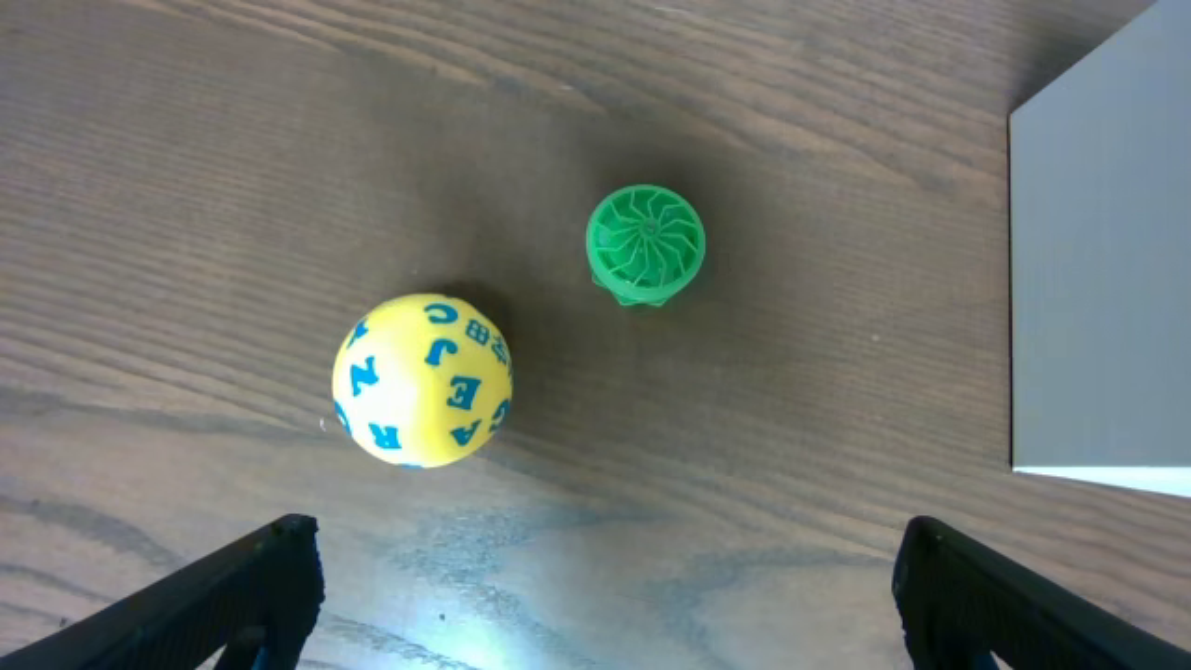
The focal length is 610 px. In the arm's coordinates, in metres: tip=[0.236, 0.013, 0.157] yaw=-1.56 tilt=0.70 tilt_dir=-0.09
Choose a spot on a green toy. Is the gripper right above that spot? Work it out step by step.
Green toy: at (646, 244)
Spot straight below the gripper: (563, 508)
Error right in the image: about 0.031 m
Error up in the image: about 0.109 m
Image right, in the arm's axes = (cos(yaw), sin(yaw)) = (cos(-1.56), sin(-1.56)) = (0.011, -1.000)
Image up, in the arm's axes = (-sin(yaw), cos(yaw)) = (1.000, 0.011)
Move = error right * image right + error up * image up = 0.031 * (0.011, -1.000) + 0.109 * (1.000, 0.011) = (0.109, -0.030) m
New position = tip + move = (0.236, 0.013) + (0.109, -0.030) = (0.345, -0.017) m
Distance to move = sqrt(0.109^2 + (-0.030)^2) = 0.113 m
Lined up (within 0.02 m)? 0.113 >= 0.02, so no
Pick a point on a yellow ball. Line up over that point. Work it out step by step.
Yellow ball: at (423, 363)
Spot straight below the gripper: (563, 508)
Error right in the image: about -0.050 m
Error up in the image: about 0.049 m
Image right, in the arm's axes = (cos(yaw), sin(yaw)) = (cos(-1.56), sin(-1.56)) = (0.011, -1.000)
Image up, in the arm's axes = (-sin(yaw), cos(yaw)) = (1.000, 0.011)
Move = error right * image right + error up * image up = -0.050 * (0.011, -1.000) + 0.049 * (1.000, 0.011) = (0.048, 0.051) m
New position = tip + move = (0.236, 0.013) + (0.048, 0.051) = (0.284, 0.064) m
Distance to move = sqrt(0.048^2 + 0.051^2) = 0.070 m
Lined up before the move (within 0.02 m)? 0.070 >= 0.02, so no
